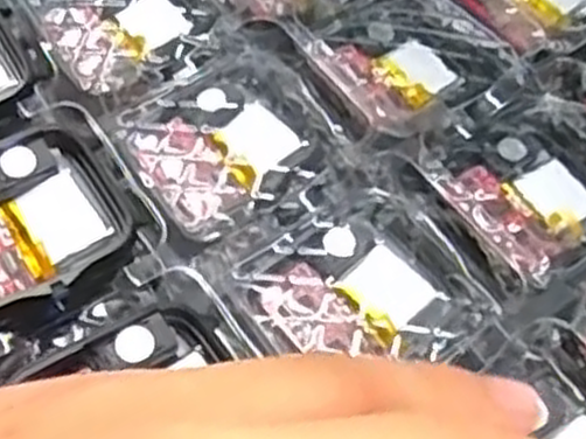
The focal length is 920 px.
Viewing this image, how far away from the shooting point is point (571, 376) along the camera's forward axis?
0.193m

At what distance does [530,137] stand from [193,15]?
9.2 centimetres

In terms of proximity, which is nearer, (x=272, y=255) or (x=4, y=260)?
(x=4, y=260)

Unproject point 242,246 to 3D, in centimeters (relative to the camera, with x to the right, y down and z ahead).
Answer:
(-1.1, 0.6, 20.5)

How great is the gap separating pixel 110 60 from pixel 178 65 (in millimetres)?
17

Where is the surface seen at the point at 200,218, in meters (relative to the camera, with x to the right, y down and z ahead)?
(-0.021, 0.000, 0.209)

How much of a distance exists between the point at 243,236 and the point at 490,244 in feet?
0.182

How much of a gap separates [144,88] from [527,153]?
0.098 metres

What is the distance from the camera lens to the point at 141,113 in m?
0.223

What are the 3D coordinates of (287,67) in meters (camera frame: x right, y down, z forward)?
(-0.001, -0.039, 0.236)

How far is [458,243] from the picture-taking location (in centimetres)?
21.0

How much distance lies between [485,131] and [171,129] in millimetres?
78

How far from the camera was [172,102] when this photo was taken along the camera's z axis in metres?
0.227

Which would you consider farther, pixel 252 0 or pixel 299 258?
pixel 252 0

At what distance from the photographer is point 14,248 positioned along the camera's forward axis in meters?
0.186

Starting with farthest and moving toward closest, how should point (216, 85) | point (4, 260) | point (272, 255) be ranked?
1. point (216, 85)
2. point (272, 255)
3. point (4, 260)

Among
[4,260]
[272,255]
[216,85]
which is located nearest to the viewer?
[4,260]

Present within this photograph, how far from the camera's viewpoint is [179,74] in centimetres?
23.1

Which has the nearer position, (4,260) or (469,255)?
(4,260)

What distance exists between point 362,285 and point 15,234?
0.258ft

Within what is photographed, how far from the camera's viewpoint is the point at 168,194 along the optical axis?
0.208 metres

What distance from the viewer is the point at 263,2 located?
24.7cm

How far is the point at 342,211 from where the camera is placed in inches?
8.46
